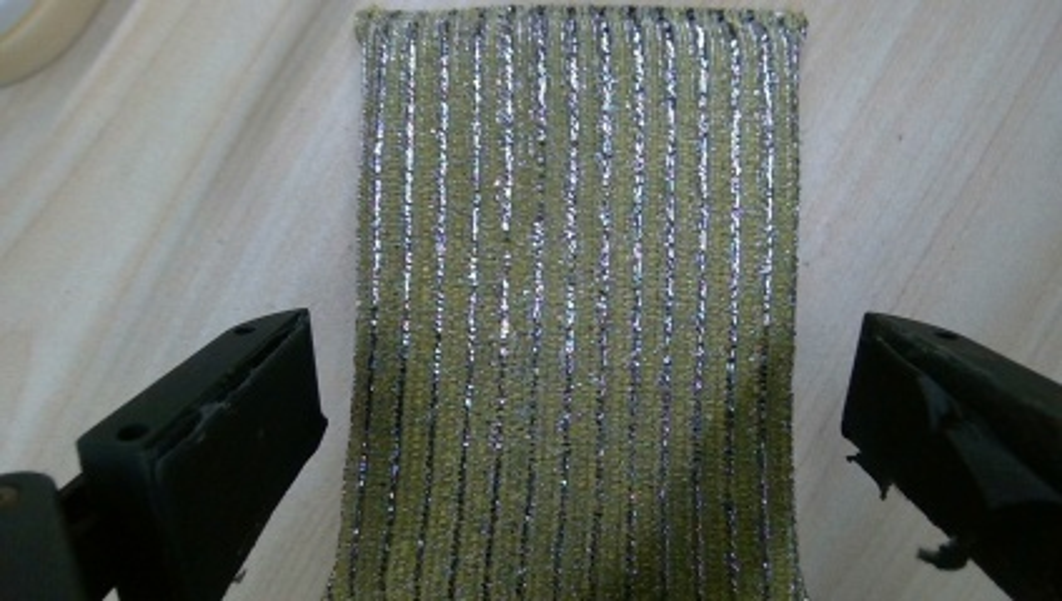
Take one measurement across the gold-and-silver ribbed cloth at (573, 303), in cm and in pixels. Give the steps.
Actual span ≈ 8.5 cm
Opposite edges: (359, 303), (792, 303)
Span in pixels = 792 - 359 = 433 px
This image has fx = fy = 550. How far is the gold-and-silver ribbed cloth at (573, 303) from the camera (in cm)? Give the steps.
Depth = focal length · actual span / span in pixels = 550 · 8.5 / 433 = 10.8 cm
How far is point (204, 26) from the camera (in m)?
0.124
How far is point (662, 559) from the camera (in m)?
0.097
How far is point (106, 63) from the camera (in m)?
0.123
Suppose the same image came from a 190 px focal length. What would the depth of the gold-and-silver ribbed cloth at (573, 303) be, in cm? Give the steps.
Depth = focal length · actual span / span in pixels = 190 · 8.5 / 433 = 3.7 cm
